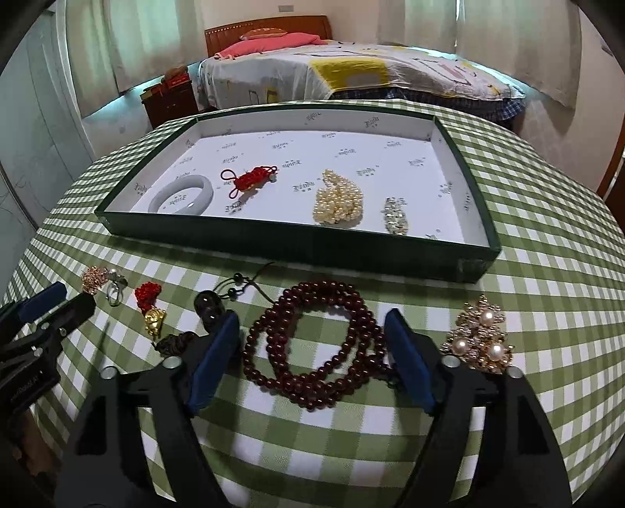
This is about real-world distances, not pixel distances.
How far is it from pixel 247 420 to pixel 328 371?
0.048 meters

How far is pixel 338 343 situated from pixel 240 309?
0.192ft

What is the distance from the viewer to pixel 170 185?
8.23 inches

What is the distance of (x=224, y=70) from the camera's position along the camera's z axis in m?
0.973

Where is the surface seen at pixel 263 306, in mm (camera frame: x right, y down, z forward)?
(-28, 31, 133)

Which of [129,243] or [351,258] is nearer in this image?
[351,258]

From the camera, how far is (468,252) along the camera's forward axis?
107mm

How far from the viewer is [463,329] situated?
0.346 feet

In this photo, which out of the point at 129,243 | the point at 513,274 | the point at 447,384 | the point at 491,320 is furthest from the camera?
the point at 129,243

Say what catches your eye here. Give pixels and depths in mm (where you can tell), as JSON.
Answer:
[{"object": "dark red bead string", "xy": [320, 344]}, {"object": "red knot", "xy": [250, 180], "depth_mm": 195}, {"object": "green tray", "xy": [274, 242], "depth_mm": 137}, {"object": "pale bangle", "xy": [182, 195]}]

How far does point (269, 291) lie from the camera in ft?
0.458

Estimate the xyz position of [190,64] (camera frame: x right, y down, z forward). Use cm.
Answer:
(-112.6, -172.1, 149.1)

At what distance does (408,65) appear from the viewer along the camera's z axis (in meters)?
0.501

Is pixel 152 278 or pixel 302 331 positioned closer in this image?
pixel 302 331

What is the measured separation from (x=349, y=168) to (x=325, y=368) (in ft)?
0.568

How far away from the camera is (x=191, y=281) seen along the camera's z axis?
0.484 feet

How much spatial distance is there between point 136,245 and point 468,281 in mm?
262

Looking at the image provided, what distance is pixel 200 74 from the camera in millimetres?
1551
